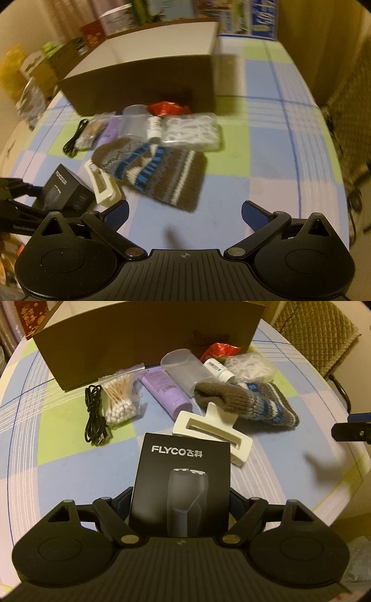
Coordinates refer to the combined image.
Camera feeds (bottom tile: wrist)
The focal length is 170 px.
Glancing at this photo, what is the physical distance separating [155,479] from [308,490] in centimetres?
20.4

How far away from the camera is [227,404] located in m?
0.153

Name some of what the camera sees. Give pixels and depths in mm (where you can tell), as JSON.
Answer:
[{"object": "purple tube", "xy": [167, 391], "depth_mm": 197}, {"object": "black cable", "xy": [95, 415]}, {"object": "clear container", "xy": [186, 368]}, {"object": "small white bottle", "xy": [219, 369], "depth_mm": 223}, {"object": "black FLYCO shaver box", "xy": [183, 484], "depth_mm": 115}, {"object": "red packet", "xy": [220, 351], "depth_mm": 229}]

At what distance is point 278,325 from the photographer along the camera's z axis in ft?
2.098

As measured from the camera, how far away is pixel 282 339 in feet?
1.123

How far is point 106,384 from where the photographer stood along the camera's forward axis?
0.215m

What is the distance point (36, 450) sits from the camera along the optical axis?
17.7cm

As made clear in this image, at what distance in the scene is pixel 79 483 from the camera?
0.169 metres

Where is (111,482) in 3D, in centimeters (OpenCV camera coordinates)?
(-7.5, 3.7, 17.3)

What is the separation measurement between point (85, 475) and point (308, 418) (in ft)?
1.115

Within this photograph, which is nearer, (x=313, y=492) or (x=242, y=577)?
(x=242, y=577)

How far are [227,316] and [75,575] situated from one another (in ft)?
0.970

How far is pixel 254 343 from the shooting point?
12.14 inches

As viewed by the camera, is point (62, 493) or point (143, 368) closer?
point (62, 493)

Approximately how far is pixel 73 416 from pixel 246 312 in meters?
0.293

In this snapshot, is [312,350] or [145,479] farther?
[312,350]

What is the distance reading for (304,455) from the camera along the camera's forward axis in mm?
203

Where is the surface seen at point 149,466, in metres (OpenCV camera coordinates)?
(-0.023, 0.013, 0.123)
